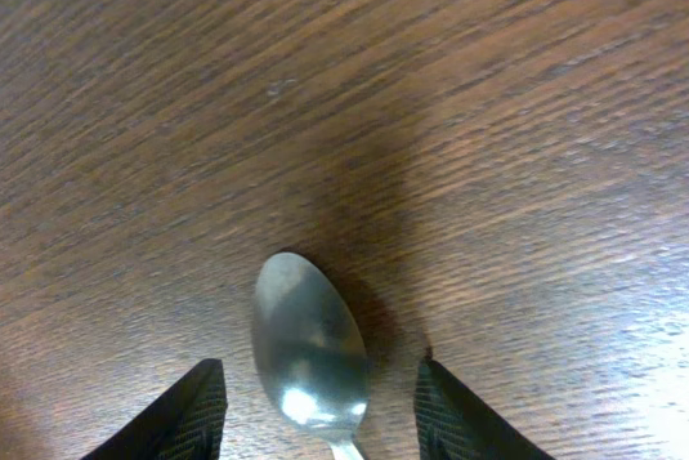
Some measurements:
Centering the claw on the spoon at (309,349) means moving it 0.1 cm to the left and 0.6 cm up.
